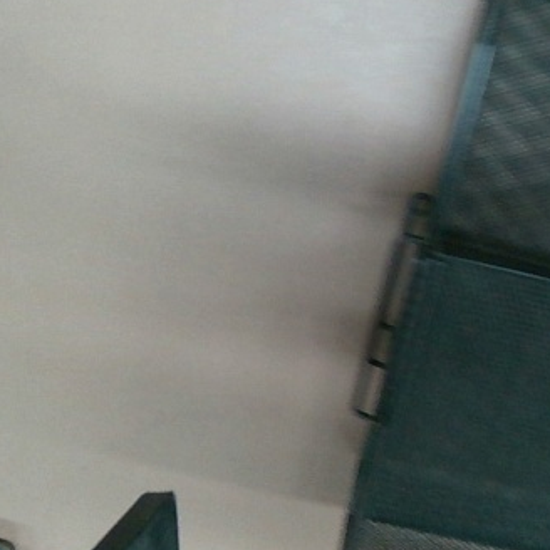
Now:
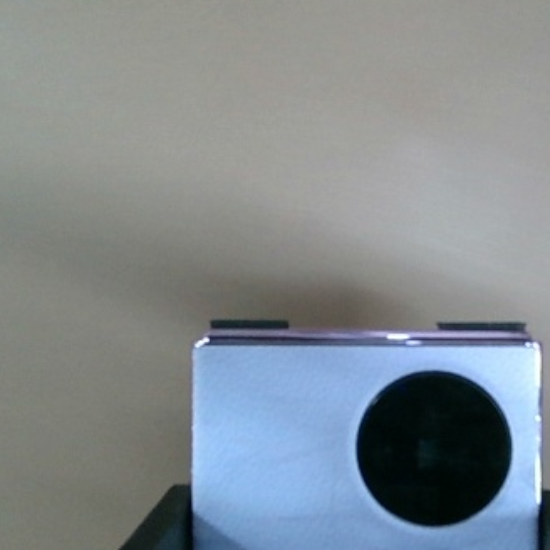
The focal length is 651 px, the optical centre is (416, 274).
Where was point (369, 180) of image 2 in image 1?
out of view
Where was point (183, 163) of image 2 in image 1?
out of view
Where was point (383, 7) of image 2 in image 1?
out of view
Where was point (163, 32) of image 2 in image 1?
out of view
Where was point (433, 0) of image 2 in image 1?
out of view
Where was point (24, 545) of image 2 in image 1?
out of view
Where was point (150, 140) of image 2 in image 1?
out of view
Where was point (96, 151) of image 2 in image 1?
out of view
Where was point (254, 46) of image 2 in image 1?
out of view
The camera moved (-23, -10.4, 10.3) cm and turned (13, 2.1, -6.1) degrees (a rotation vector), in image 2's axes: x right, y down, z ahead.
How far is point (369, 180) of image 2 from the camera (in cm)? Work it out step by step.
Same point in image 1: out of view, so can't triangulate
Depth by eye ~ 28.8 cm
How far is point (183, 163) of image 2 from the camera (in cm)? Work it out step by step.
Same point in image 1: out of view, so can't triangulate
Depth by eye ~ 28.5 cm
